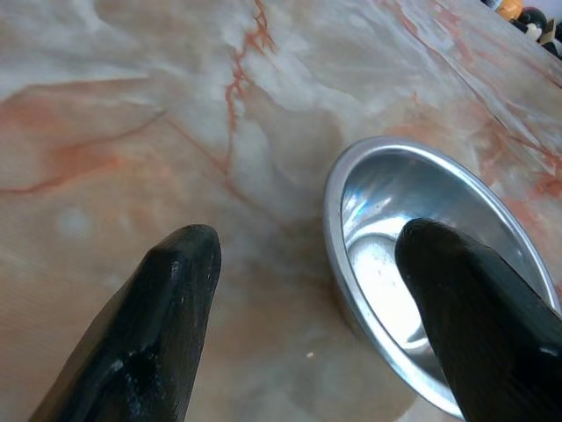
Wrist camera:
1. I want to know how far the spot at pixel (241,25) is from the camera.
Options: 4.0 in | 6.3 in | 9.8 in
9.8 in
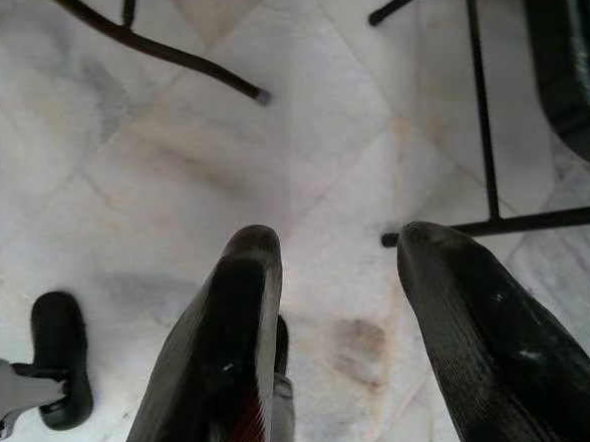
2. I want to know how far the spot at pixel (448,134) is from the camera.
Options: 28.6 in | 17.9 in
28.6 in
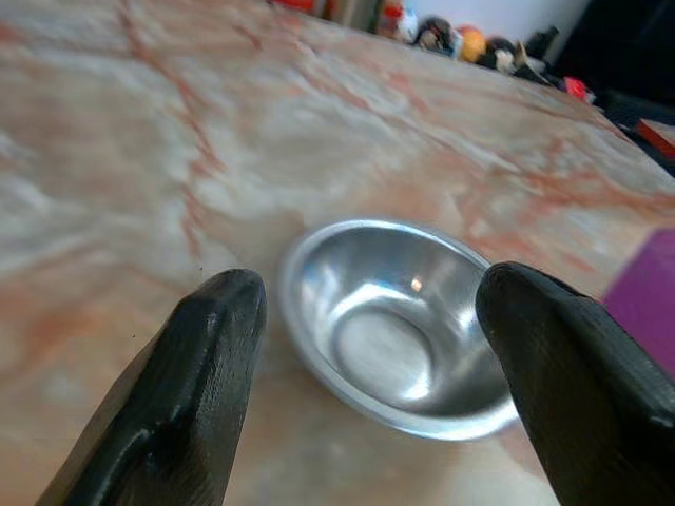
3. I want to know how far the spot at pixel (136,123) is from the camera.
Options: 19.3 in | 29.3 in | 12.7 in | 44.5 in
12.7 in
